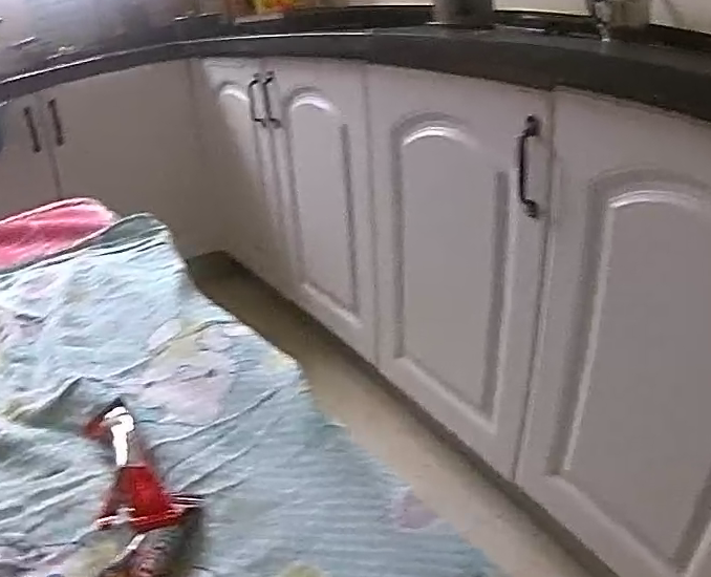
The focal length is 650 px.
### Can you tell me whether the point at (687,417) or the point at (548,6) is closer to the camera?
The point at (687,417)

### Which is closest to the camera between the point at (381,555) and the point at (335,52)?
The point at (381,555)

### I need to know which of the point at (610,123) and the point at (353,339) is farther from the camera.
The point at (353,339)

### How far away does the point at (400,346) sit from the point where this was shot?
Approx. 1.184 m

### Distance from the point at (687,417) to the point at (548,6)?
Approx. 1.018 m

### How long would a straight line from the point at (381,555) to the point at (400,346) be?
Approx. 0.917 m

